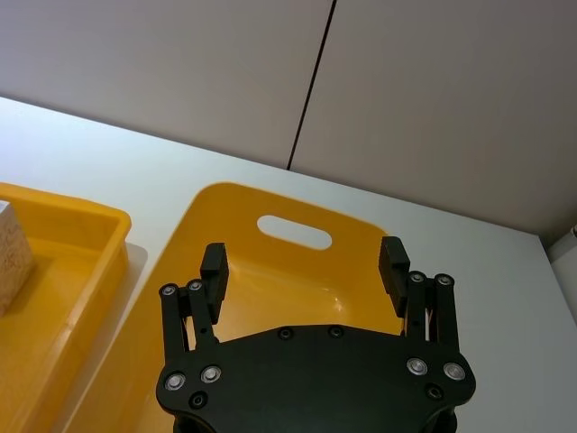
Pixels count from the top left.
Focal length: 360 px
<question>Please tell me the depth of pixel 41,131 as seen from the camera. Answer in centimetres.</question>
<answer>47.4 centimetres</answer>
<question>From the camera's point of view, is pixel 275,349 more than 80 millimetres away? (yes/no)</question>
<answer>Yes</answer>
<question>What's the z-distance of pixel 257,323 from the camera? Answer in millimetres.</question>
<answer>382 millimetres</answer>
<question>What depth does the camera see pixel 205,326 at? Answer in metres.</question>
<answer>0.140 metres</answer>
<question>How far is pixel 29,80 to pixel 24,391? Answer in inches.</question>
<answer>16.2 inches</answer>
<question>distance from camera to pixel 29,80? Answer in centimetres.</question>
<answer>48.7 centimetres</answer>
